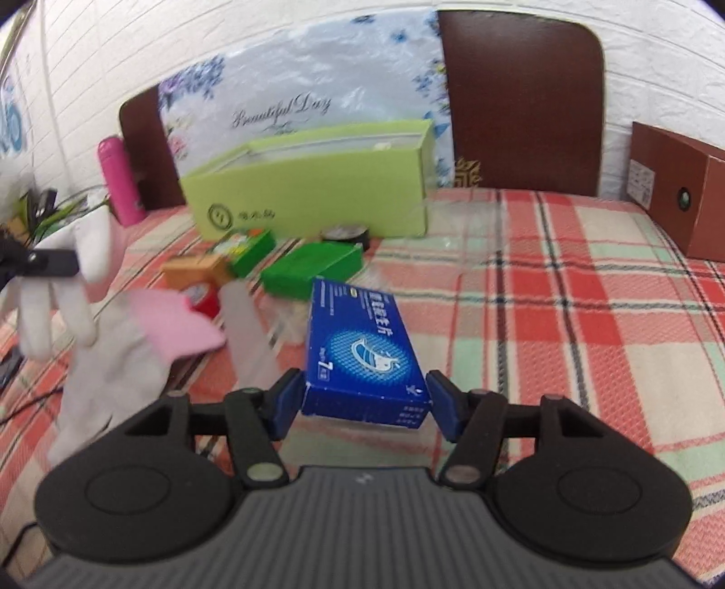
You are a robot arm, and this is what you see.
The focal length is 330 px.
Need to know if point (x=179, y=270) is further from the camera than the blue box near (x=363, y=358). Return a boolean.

true

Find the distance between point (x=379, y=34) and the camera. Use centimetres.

33.3

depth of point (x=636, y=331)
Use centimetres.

18.3

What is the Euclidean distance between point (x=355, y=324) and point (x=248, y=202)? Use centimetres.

24.4

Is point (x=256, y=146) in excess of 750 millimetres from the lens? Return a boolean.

false

